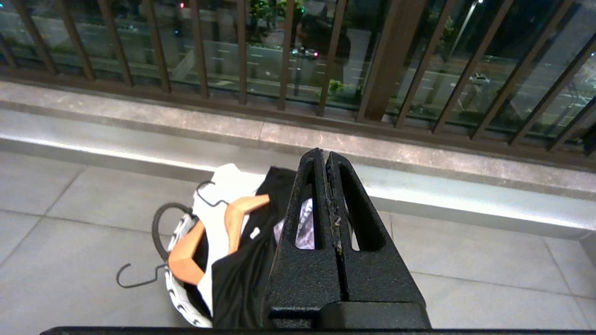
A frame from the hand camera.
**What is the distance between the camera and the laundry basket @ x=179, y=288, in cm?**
I'd estimate 60.0 cm.

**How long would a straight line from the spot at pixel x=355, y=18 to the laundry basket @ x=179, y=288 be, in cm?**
About 76.7 cm, straight-line.

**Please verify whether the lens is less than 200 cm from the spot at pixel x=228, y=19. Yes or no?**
Yes

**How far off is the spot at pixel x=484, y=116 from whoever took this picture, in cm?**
91.0 cm.

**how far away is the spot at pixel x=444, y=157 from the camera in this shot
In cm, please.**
Around 97.5 cm.

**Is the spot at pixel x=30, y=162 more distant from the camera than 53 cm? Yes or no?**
Yes

